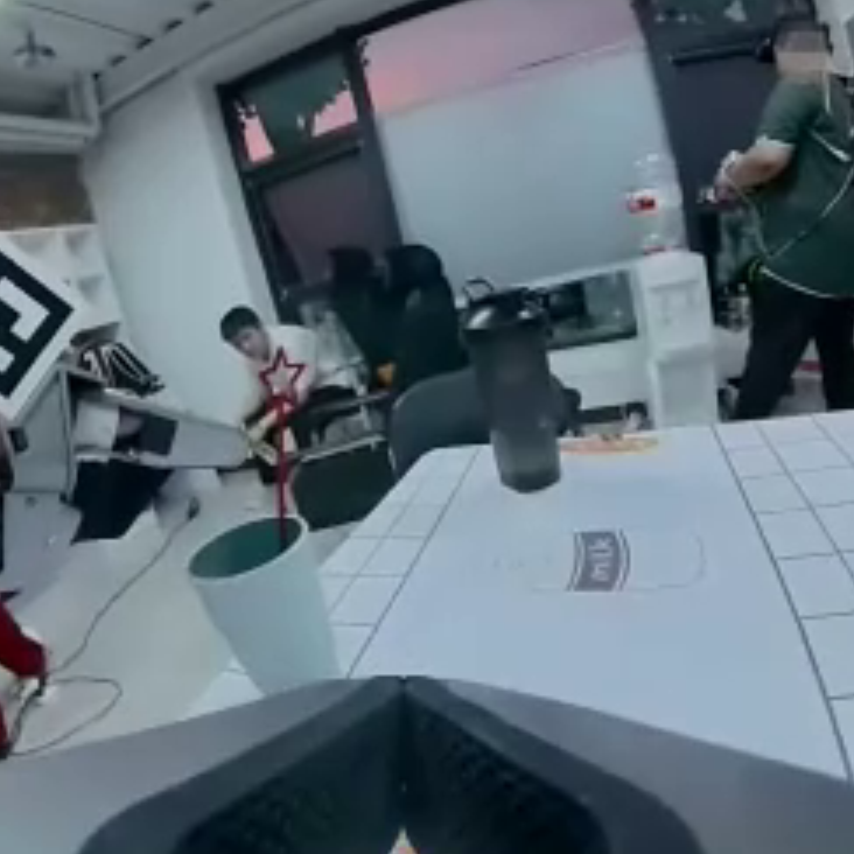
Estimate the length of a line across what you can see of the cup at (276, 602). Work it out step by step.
Actual size ≈ 7.3 cm
Endpoints: (207, 619), (323, 592)
Size in the image = sqrt((323 - 207)^2 + (619 - 592)^2) = 119 px
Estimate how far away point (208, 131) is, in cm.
282.8
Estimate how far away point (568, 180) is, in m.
2.716
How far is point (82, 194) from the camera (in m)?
3.106
